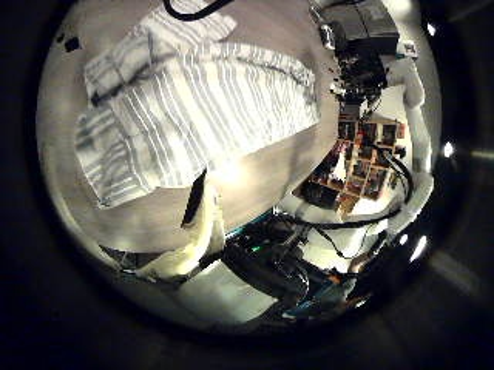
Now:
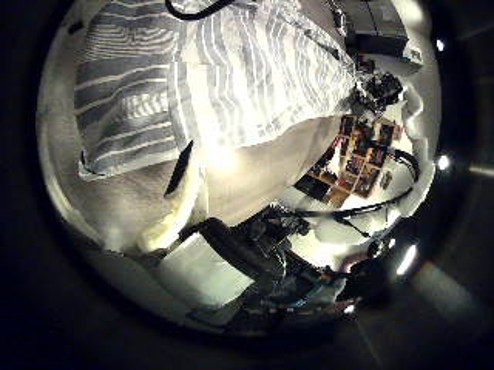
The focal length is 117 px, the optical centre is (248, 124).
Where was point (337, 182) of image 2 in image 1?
[346, 187]
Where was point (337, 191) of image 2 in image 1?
[346, 197]
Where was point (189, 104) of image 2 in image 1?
[206, 146]
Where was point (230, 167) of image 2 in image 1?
[233, 179]
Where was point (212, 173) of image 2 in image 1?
[220, 183]
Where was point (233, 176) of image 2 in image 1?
[235, 185]
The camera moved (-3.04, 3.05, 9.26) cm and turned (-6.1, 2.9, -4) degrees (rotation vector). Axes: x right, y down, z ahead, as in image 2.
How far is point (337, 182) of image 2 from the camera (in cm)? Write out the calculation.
Match in image 1: (346, 187)
Lens distortion: too large to triangulate
Estimated depth ≈ 185.1 cm
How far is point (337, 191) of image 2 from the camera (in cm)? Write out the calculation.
Match in image 1: (346, 197)
Lens distortion: too large to triangulate
Estimated depth ≈ 187.1 cm
